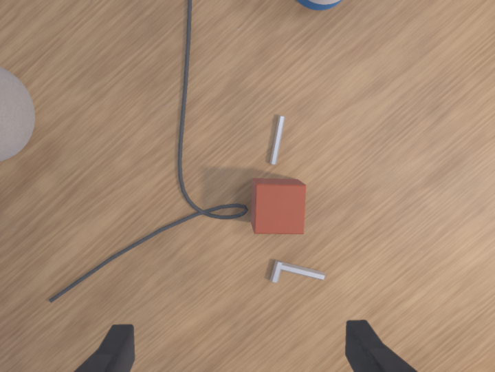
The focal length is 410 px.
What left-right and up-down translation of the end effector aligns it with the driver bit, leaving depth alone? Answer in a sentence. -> You point straight at the driver bit after moving 3 centimetres right and 5 centimetres up.
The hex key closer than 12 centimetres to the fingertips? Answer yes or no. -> No.
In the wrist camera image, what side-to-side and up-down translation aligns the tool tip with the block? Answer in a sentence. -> To center the block on the tool axis, the gripper moves 3 centimetres right and 1 centimetre up.
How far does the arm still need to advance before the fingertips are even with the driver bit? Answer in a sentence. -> Looking down the gripper's axis, the fingertips are behind the driver bit by 19 centimetres.
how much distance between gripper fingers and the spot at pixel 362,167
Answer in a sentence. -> The gap from the gripper tips to the spot at pixel 362,167 is around 23 centimetres.
